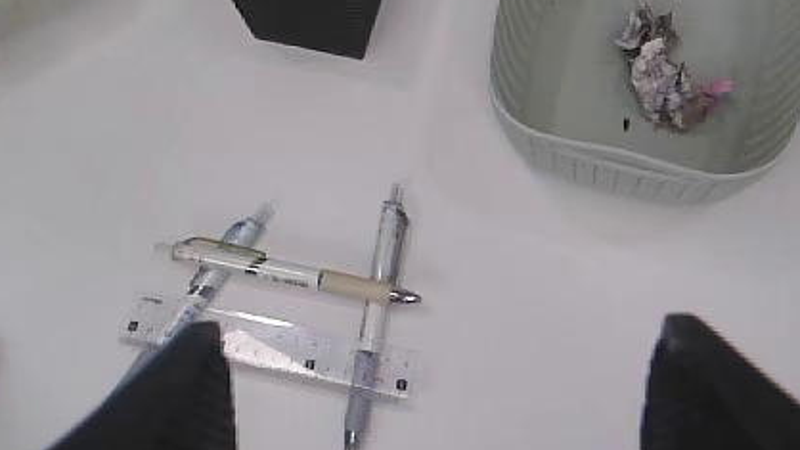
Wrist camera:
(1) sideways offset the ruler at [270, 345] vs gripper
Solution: About 0.082m left.
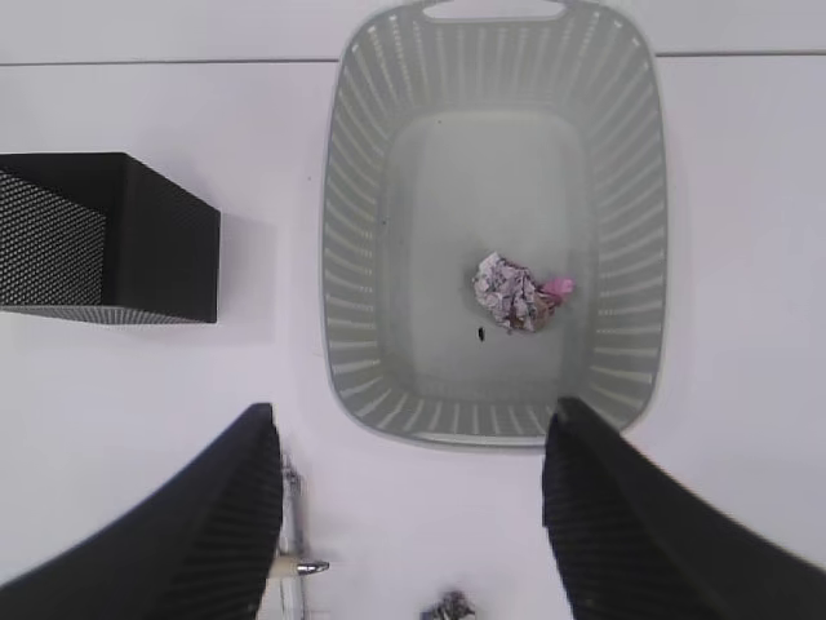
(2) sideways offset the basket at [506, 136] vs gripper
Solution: About 0.065m right.
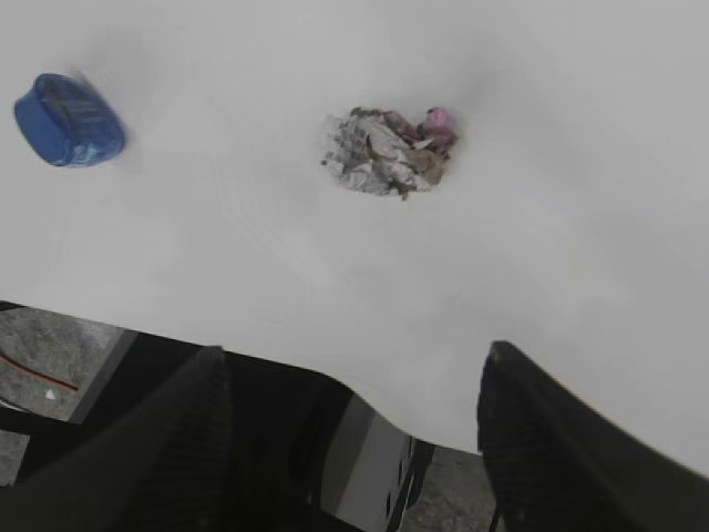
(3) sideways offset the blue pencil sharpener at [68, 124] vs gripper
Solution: About 0.111m left.
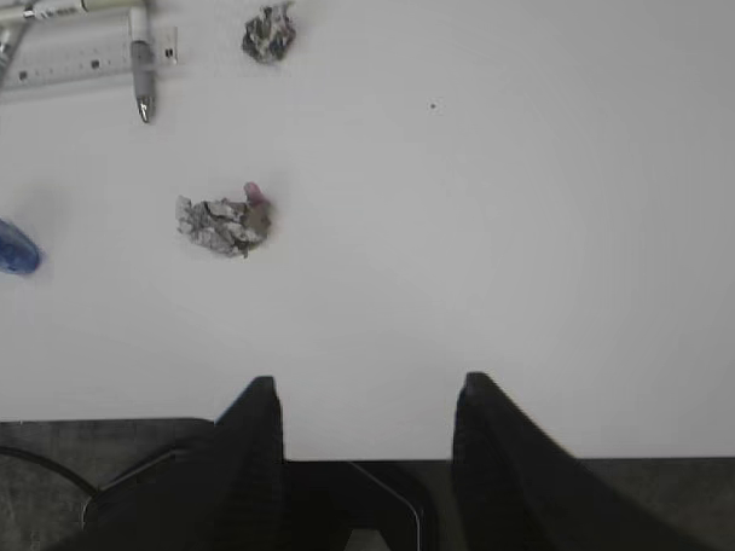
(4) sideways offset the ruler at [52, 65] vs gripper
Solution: About 0.201m left.
